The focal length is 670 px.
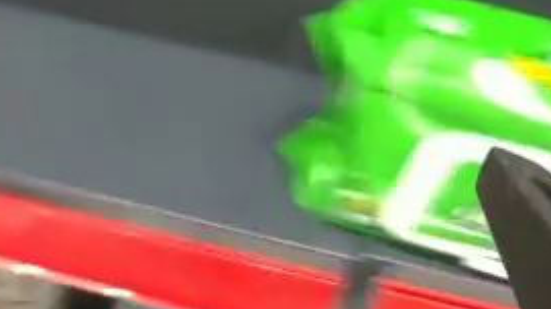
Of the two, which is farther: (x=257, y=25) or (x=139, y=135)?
(x=257, y=25)

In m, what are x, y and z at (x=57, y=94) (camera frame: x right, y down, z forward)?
(-0.111, -0.031, 0.330)

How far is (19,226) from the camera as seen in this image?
0.287 meters

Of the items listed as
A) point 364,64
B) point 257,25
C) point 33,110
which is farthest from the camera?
point 257,25

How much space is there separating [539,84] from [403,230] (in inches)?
2.99

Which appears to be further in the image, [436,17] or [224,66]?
[224,66]

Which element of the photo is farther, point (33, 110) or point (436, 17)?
point (33, 110)

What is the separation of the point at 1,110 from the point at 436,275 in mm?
213

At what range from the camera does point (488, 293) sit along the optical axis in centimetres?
28.3

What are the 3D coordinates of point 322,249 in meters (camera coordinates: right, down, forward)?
(0.019, 0.040, 0.286)

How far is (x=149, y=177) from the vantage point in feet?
0.981

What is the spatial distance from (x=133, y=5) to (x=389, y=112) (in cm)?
21.5

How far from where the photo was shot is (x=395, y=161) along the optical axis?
0.258 m

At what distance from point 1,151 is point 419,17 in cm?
18.6

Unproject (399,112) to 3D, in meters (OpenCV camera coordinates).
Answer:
(0.042, -0.014, 0.243)

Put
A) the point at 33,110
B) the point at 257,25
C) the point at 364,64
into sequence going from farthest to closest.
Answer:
the point at 257,25
the point at 33,110
the point at 364,64

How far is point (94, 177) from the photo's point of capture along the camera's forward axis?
292 mm

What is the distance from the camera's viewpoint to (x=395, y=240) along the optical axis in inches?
11.28

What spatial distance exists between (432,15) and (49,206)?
0.177m

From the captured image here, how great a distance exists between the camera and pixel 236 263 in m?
0.290

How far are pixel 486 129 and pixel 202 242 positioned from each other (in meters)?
0.122

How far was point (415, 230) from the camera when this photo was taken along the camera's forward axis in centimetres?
27.7

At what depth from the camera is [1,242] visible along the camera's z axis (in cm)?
28.9
